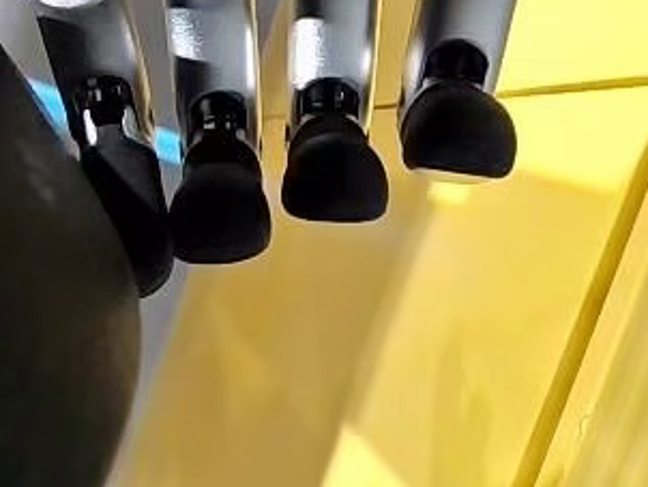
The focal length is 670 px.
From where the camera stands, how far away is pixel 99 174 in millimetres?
116

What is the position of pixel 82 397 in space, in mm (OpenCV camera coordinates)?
(-24, 15, 66)

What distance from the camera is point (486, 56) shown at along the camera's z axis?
123 millimetres

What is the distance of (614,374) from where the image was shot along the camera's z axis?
0.186 meters

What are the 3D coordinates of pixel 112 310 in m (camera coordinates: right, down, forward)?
(-0.023, 0.007, 0.072)

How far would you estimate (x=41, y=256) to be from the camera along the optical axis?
0.214 ft

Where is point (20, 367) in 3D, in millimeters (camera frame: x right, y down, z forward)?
(-28, 11, 61)

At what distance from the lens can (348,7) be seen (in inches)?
4.98

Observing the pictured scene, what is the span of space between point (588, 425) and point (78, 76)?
0.154 meters

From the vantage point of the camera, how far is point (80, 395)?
6.6cm

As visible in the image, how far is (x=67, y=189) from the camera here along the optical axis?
0.070 metres

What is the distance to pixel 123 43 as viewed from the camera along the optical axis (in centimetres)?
12.7

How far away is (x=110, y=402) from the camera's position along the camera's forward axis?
7.1cm
